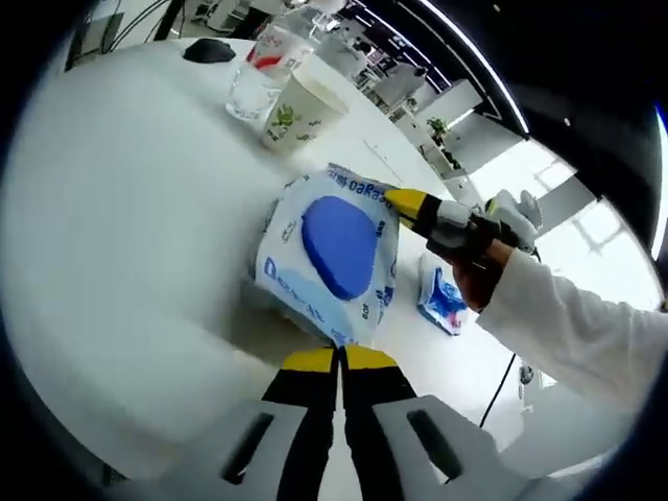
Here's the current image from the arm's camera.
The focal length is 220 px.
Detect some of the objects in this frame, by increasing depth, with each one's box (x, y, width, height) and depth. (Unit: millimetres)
- blue white tissue pack: [254, 164, 145, 183], 153 mm
- paper cup: [262, 73, 86, 80], 170 mm
- blue white tissue pack: [418, 252, 50, 84], 310 mm
- green potted plant: [427, 117, 21, 29], 2976 mm

